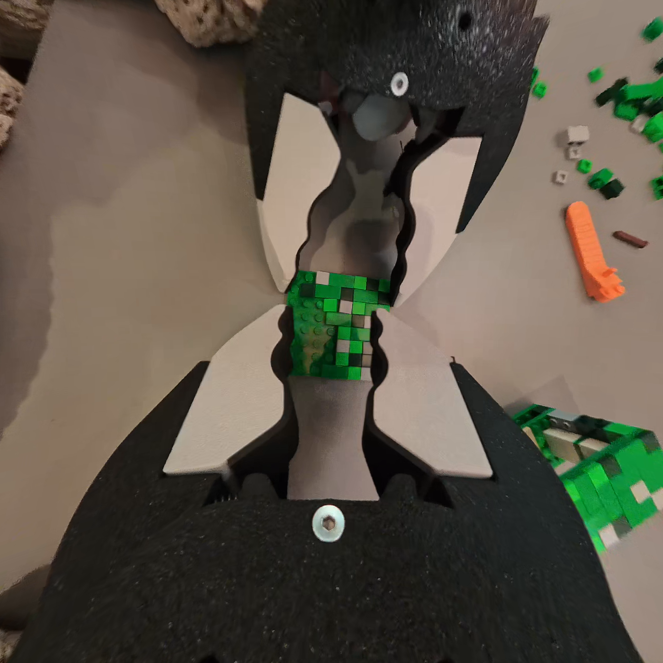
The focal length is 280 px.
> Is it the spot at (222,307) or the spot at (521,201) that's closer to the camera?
spot at (222,307)
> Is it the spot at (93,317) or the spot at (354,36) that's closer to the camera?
spot at (354,36)
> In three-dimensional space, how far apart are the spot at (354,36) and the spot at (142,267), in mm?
151
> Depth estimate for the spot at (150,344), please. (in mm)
162
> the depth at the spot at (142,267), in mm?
163
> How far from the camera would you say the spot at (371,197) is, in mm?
184
